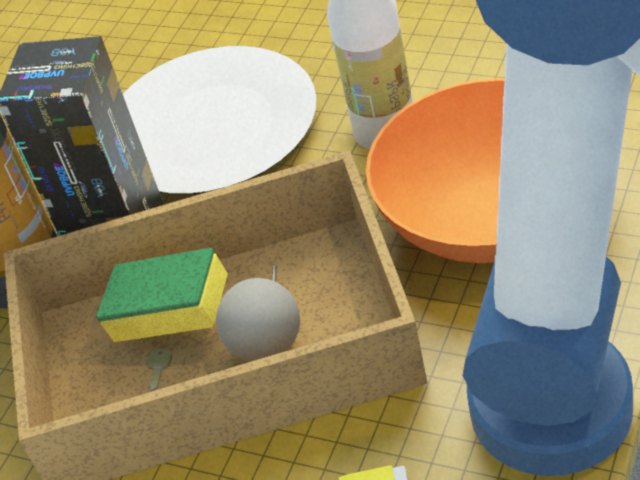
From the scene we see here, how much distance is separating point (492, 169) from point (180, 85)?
1.125ft

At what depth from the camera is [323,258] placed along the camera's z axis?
1135 millimetres

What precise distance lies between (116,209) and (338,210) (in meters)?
0.189

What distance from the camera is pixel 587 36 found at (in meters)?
0.663

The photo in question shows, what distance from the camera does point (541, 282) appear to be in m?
0.833

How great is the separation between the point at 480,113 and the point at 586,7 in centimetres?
52.6

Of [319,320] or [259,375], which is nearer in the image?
[259,375]

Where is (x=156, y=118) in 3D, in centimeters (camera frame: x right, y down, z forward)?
(-16.0, -11.9, 130.4)

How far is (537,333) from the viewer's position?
2.828 feet

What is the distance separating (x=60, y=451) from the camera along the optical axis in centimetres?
98.4

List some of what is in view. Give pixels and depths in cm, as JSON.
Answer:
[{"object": "box", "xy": [76, 133], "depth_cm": 106.4}, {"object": "ball", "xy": [257, 319], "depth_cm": 102.2}]

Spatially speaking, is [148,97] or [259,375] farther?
[148,97]

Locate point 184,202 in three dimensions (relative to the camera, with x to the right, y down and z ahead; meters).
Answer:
(-0.113, -0.031, 1.108)

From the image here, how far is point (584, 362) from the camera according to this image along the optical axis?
2.835 feet

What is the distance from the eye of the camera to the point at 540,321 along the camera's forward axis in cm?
86.2

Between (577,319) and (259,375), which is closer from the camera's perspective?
(577,319)

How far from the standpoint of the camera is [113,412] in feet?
3.174

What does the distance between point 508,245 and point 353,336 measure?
184 mm
